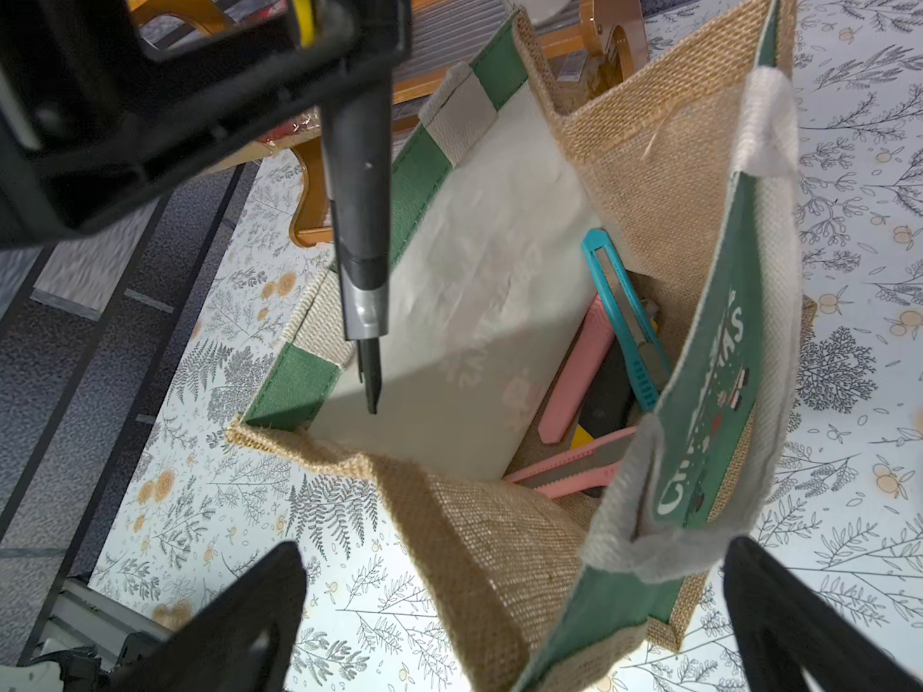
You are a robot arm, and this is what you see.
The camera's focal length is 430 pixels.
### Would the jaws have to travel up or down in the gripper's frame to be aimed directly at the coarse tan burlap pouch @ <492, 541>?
Down

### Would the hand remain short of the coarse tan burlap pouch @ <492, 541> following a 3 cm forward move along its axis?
Yes

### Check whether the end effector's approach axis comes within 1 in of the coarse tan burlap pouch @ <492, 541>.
No

